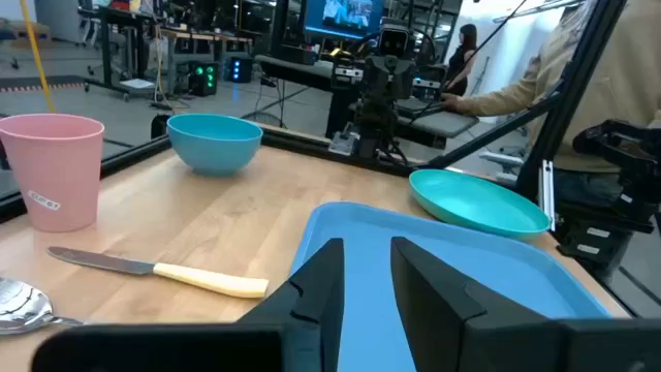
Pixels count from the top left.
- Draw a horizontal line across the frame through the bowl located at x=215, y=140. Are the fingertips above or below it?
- below
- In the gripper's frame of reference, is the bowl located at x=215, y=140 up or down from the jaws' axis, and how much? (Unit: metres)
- down 0.046 metres
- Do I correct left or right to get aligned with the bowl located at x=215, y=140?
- left
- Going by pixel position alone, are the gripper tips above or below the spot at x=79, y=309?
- above
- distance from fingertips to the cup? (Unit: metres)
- 0.347 metres
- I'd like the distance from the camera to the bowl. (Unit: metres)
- 0.498 metres
